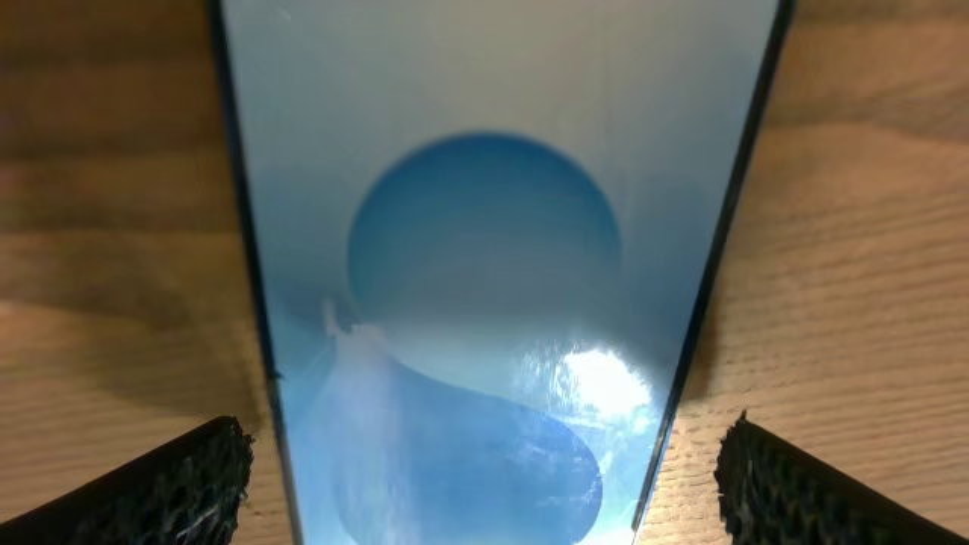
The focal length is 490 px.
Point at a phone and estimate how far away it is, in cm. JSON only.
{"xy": [492, 146], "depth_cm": 7.6}
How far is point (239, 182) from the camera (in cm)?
7.9
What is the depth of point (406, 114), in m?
0.073
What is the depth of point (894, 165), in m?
0.083
